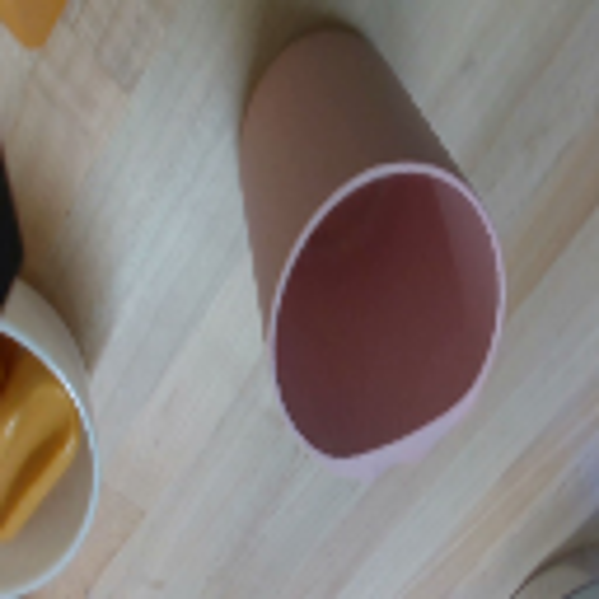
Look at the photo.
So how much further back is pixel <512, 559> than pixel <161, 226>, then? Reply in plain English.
146 millimeters farther.

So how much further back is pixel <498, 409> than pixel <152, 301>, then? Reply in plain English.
72 millimeters farther.

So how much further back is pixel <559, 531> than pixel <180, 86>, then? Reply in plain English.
165 millimeters farther.

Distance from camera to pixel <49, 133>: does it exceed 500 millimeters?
No

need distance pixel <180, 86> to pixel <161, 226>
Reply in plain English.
Somewhere around 47 millimeters.

